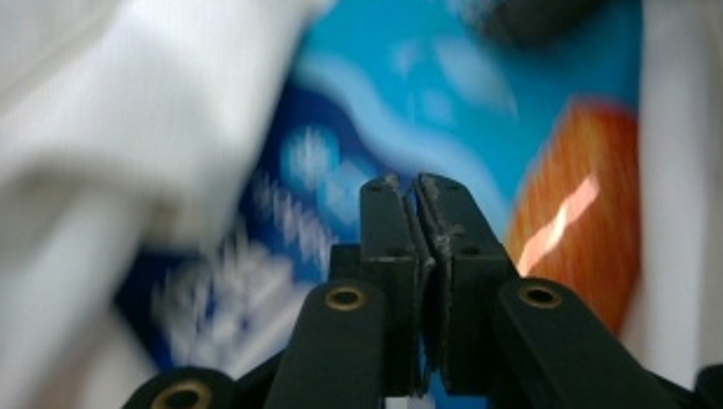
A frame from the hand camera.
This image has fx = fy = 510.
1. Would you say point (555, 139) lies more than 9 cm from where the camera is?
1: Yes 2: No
1
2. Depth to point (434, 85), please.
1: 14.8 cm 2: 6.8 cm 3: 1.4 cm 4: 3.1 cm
1
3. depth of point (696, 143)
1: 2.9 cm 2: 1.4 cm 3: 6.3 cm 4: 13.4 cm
4
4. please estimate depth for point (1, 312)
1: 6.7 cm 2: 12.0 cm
2
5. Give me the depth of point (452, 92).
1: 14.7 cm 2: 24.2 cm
1
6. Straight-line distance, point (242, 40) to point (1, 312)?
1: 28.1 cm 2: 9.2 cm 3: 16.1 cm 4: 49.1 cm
2
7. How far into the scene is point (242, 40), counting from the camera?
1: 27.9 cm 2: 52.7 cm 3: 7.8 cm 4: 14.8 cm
4
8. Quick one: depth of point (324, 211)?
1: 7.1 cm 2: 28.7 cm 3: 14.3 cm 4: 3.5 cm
3
